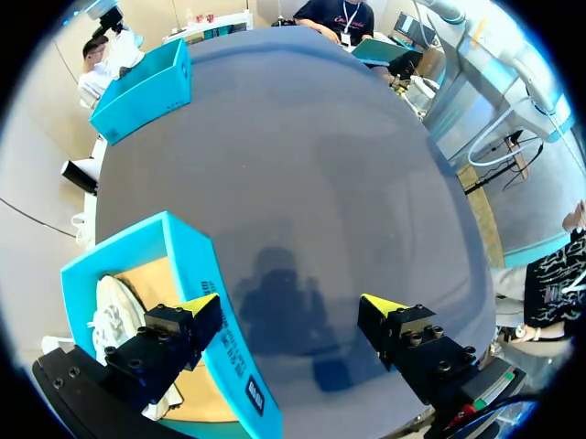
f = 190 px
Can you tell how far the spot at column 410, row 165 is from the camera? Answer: 38.7 centimeters
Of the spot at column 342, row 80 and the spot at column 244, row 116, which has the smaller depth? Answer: the spot at column 244, row 116
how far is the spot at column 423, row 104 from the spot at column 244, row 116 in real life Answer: 171.0 centimeters
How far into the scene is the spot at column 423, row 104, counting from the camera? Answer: 117.6 centimeters
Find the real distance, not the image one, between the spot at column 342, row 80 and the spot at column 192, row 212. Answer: 56.8 centimeters
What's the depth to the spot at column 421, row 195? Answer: 36.6 centimeters
